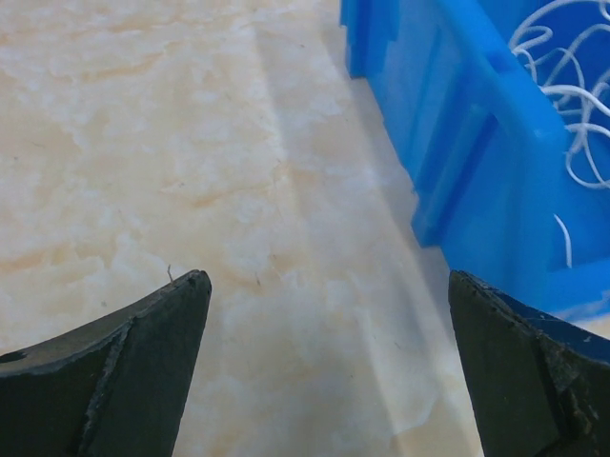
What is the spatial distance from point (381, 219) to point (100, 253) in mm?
151

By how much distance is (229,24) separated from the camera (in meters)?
0.322

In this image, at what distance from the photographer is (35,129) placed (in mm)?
268

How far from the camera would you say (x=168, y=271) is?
0.701ft

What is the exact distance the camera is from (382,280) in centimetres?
20.8

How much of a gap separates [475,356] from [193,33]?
0.997 feet

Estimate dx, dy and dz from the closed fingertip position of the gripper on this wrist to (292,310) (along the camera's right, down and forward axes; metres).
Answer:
(-0.014, 0.021, 0.052)

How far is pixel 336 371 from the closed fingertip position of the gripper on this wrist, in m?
0.059

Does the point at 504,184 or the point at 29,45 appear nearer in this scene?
the point at 504,184

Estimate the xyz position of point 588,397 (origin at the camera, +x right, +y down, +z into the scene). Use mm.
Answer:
(48, 28, 66)

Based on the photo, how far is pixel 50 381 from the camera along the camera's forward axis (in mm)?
68

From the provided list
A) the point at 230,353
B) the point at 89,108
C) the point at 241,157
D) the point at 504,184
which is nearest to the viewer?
the point at 504,184

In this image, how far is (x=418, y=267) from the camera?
0.210 meters

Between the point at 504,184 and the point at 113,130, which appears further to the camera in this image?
the point at 113,130

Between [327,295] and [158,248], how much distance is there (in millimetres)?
93

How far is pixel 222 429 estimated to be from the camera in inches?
6.89

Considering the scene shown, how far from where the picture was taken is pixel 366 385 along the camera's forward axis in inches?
7.16

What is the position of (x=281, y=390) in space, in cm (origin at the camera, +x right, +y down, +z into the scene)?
(-1.0, 7.2, 18.2)

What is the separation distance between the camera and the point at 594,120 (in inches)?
9.10

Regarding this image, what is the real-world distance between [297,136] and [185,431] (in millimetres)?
173

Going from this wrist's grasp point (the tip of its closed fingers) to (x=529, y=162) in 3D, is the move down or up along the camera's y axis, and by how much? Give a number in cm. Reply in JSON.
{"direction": "up", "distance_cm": 3.8}

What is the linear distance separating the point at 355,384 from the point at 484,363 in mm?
82

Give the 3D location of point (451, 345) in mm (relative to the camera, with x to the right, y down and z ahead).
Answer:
(69, 55, 189)

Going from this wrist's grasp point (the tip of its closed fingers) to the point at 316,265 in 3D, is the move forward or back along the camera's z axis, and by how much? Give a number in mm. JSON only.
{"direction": "forward", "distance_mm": 64}

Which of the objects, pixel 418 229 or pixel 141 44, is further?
pixel 141 44

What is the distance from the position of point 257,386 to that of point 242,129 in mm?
157

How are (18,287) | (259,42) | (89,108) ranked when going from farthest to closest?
(259,42) > (89,108) > (18,287)
